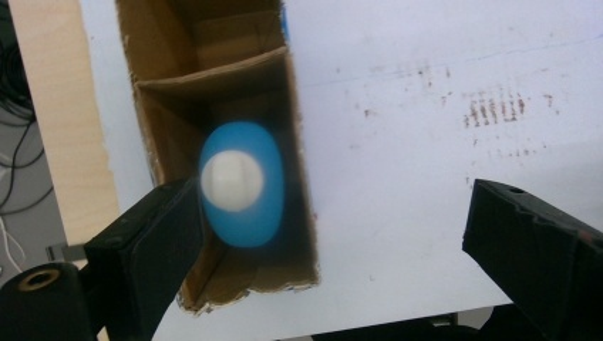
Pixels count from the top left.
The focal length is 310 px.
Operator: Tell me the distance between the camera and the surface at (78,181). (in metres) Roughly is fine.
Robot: 0.38
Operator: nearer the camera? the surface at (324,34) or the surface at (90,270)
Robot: surface at (90,270)
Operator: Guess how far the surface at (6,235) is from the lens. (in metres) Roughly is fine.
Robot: 1.03
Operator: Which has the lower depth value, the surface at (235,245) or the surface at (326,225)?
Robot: surface at (235,245)
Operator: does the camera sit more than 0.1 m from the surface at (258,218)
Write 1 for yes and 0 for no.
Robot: 1
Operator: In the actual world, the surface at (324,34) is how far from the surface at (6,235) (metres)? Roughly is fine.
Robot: 1.28
